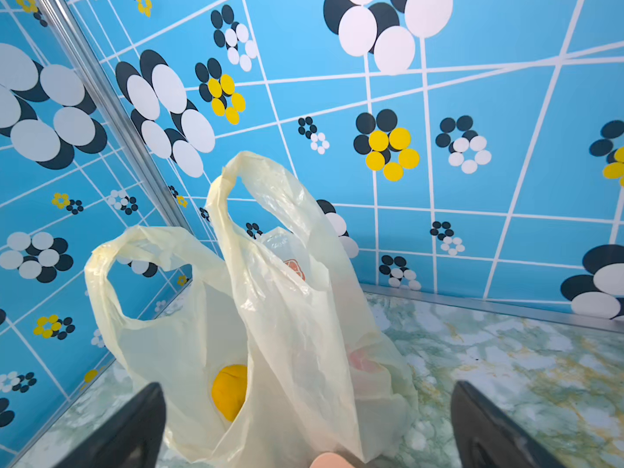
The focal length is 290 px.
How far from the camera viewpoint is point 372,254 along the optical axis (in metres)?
0.612

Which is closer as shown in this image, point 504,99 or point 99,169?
point 504,99

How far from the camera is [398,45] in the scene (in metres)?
0.392

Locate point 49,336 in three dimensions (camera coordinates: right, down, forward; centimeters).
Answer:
(-57.3, 20.9, 62.8)

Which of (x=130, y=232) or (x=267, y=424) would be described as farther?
(x=267, y=424)

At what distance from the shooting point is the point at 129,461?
0.252 ft

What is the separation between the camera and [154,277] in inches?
32.51

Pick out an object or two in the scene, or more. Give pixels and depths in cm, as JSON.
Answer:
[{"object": "bag", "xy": [295, 338], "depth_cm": 26.0}, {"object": "yellow fruit", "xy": [229, 391], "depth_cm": 44.7}]

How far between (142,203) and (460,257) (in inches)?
30.73

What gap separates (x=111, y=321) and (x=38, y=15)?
27.66 inches

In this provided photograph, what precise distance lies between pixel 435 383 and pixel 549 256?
25.2 cm

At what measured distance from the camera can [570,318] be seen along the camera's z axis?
466mm

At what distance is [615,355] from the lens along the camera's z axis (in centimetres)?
39.7

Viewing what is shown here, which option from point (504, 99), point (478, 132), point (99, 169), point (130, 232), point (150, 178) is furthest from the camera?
point (150, 178)

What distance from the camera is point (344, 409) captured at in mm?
288

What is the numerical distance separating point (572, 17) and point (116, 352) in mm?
555

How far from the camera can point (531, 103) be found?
0.363m

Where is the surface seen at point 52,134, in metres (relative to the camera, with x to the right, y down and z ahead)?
(-0.556, -0.200, 0.612)
